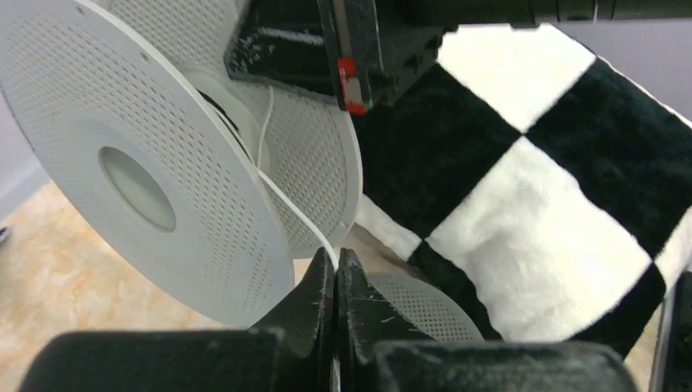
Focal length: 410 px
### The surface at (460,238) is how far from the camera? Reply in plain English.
The distance between the lens and the surface at (460,238) is 37.6 centimetres.

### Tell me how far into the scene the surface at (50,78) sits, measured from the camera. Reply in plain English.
In this image, the depth of the surface at (50,78) is roughly 16.2 centimetres.

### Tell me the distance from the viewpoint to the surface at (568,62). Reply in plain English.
The distance between the lens and the surface at (568,62) is 39.1 centimetres.

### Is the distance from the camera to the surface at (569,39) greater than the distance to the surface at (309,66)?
Yes

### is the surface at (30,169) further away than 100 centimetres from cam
No

